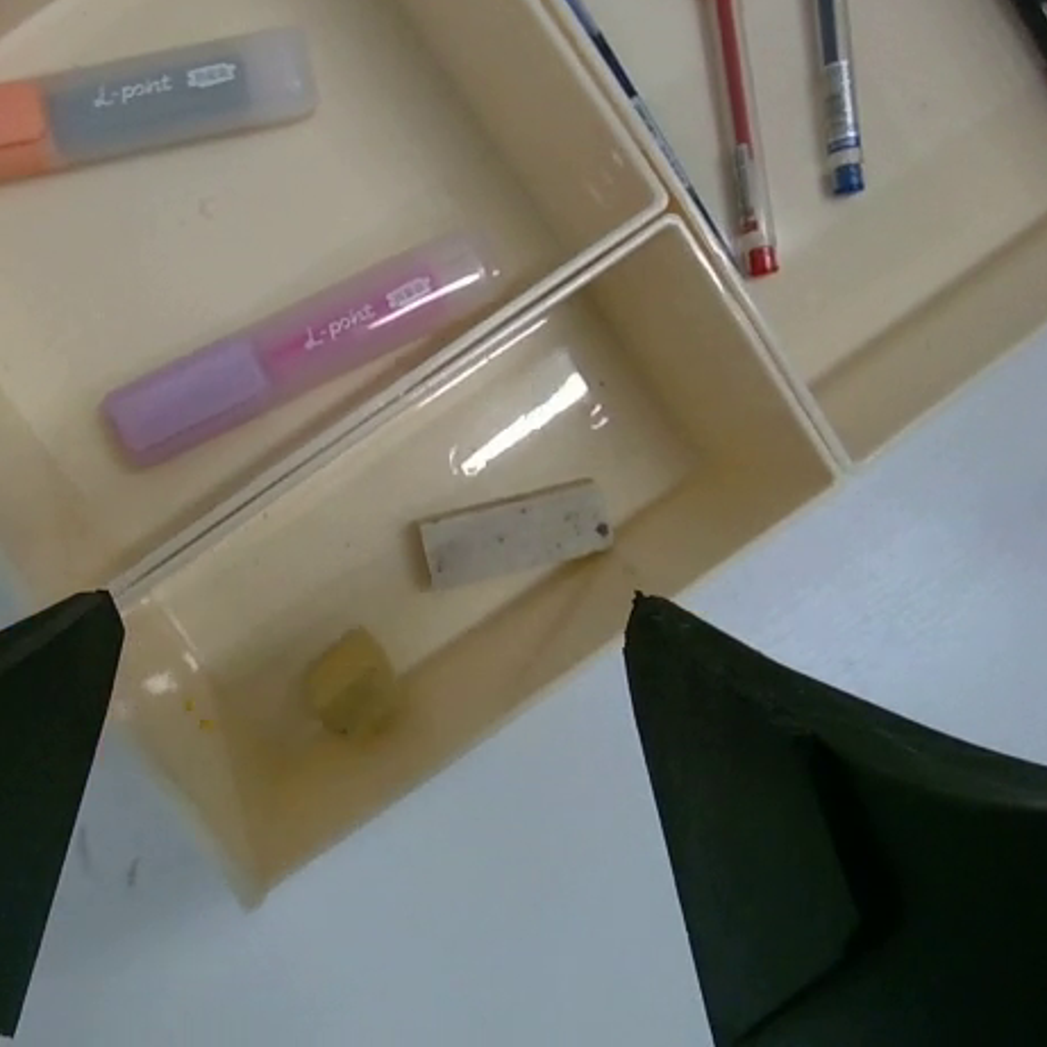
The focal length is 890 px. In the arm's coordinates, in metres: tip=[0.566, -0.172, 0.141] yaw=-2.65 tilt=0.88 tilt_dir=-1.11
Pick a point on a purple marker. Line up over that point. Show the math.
Purple marker: at (205, 394)
Going straight down, the gripper lands at: (363, 569)
Gap right in the image ≈ -0.043 m
Gap up in the image ≈ 0.049 m
Image right, in the arm's axes = (cos(yaw), sin(yaw)) = (cos(-2.65), sin(-2.65)) = (-0.882, -0.472)
Image up, in the arm's axes = (-sin(yaw), cos(yaw)) = (0.472, -0.882)
Move = gap right * image right + gap up * image up = -0.043 * (-0.882, -0.472) + 0.049 * (0.472, -0.882) = (0.061, -0.023) m
Target = tip + move = (0.566, -0.172) + (0.061, -0.023) = (0.627, -0.195) m
Length of the move = sqrt(0.061^2 + (-0.023)^2) = 0.065 m
Lined up already (within 0.02 m)? 0.065 >= 0.02, so no
